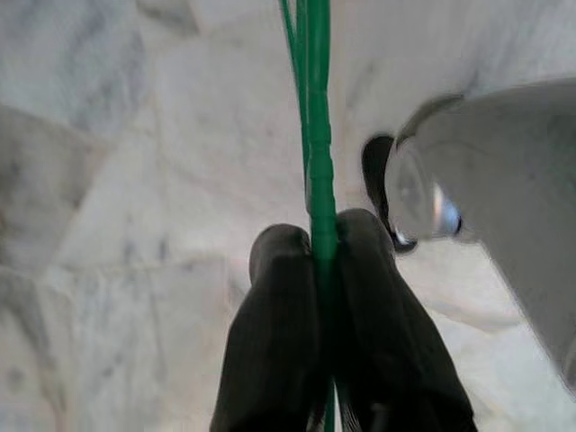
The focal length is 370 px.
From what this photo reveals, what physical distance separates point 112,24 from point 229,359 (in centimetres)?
72.6

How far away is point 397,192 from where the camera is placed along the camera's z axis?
328 millimetres

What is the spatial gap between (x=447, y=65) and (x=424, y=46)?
46 millimetres

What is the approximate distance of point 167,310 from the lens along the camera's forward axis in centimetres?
69.8

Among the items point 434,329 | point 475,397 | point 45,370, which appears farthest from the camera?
point 45,370

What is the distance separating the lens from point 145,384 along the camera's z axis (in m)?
0.735

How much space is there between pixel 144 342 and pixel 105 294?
119 millimetres

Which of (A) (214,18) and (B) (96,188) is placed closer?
(A) (214,18)

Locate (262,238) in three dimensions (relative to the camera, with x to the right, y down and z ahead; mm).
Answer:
(-7, 5, 92)

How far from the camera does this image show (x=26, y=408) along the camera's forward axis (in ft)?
2.615

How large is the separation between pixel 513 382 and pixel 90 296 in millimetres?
794

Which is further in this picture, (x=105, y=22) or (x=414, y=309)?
(x=105, y=22)

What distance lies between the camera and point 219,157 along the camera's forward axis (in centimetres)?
63.4

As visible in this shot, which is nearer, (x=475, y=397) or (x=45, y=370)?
(x=475, y=397)

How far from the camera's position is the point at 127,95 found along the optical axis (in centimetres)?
64.2

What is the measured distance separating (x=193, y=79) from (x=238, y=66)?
83 millimetres

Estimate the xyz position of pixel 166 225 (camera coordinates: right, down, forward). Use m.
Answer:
(-0.226, 0.014, 0.669)

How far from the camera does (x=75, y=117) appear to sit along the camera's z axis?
26.14 inches

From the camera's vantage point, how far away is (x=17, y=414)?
0.805 meters

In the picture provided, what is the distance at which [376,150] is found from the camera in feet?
1.896

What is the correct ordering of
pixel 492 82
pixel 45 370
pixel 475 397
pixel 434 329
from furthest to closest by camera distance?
1. pixel 45 370
2. pixel 475 397
3. pixel 492 82
4. pixel 434 329

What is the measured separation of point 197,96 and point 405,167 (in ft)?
1.464

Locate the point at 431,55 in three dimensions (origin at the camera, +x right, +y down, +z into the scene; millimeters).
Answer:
(215, -249, 561)
